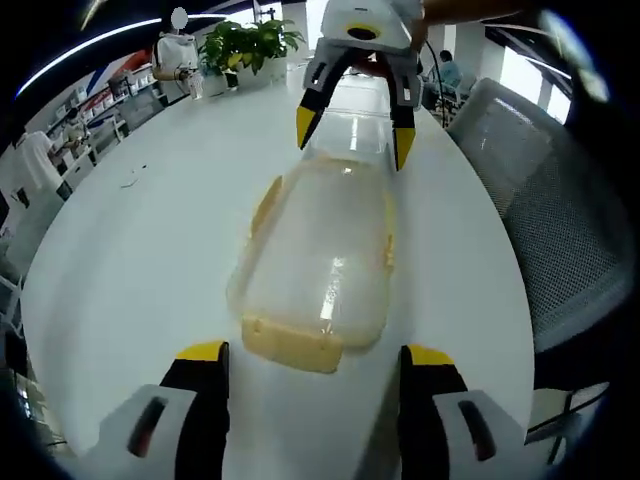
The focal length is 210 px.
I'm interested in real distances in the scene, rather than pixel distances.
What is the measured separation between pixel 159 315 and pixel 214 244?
0.083 metres

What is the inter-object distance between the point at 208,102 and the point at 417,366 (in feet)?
2.999

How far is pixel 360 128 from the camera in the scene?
31.1 centimetres

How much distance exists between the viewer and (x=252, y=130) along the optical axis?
1.074 feet

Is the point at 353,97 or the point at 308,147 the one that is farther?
the point at 353,97

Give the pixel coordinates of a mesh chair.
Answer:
(560, 220)

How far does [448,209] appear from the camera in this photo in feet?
0.634

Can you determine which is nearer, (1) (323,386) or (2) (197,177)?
(1) (323,386)

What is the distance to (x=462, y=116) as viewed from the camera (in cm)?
29.5

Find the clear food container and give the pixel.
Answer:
[322, 262]

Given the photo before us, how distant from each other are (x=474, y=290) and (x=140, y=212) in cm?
39.7

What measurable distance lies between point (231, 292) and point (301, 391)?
0.087 metres

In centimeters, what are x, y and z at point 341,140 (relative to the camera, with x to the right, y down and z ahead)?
(3.5, -15.6, 28.2)

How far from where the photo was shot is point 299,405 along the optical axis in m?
0.102

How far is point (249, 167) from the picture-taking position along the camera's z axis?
248 mm

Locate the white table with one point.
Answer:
(140,250)

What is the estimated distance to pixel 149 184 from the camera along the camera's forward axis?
259mm

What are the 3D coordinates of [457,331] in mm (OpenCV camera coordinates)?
(103, 62, 121)

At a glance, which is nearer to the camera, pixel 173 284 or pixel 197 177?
pixel 173 284

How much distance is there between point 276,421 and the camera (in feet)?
0.312
